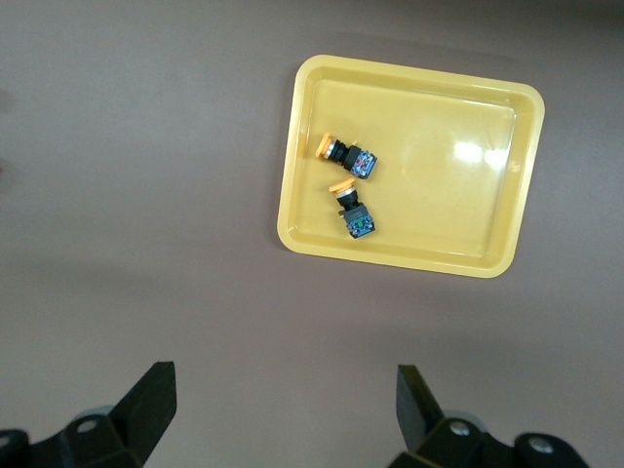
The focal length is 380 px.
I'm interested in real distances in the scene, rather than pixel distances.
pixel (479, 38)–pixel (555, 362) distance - 49 centimetres
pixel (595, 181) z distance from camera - 53 centimetres
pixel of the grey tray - Can't see any grey tray
